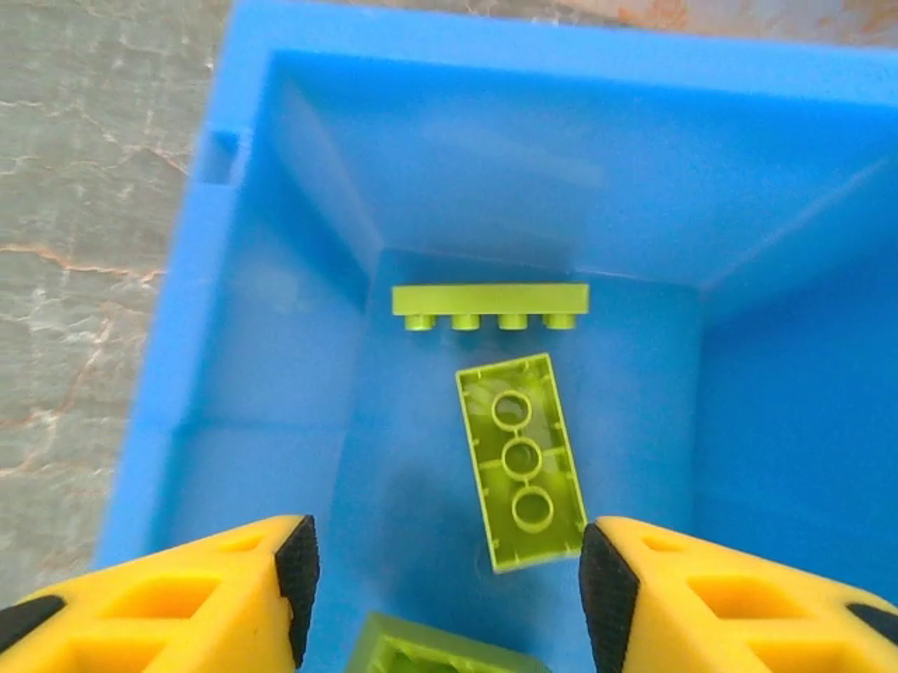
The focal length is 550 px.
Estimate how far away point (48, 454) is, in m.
0.214
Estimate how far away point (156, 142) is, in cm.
23.6
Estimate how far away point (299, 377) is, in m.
0.162
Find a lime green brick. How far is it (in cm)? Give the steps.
Pixel: (559, 302)
Edge pixels: (393, 308), (588, 305)
Apparent size = √((588 - 393)² + (308 - 305)²) = 195 px
Real size ≈ 6.7 cm
Distance from the camera = focal length · real size / apparent size = 550 · 6.7 / 195 = 18.9 cm
